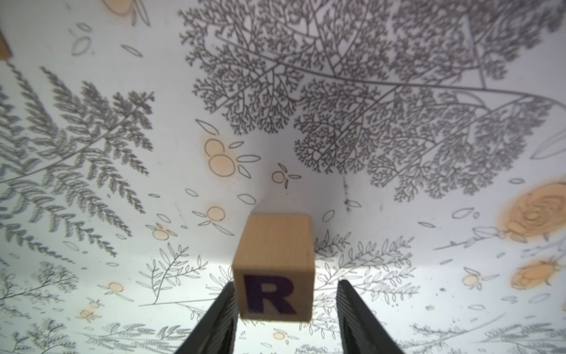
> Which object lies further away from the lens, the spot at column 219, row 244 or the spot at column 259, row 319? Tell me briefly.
The spot at column 219, row 244, I'd say.
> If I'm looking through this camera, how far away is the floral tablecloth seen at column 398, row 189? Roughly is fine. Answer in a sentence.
The depth is 9 cm.
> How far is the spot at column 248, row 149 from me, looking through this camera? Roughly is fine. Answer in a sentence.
The spot at column 248, row 149 sits about 8 cm away.
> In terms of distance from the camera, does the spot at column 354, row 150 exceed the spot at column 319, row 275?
nope
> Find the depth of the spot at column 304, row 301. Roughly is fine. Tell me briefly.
7 cm.
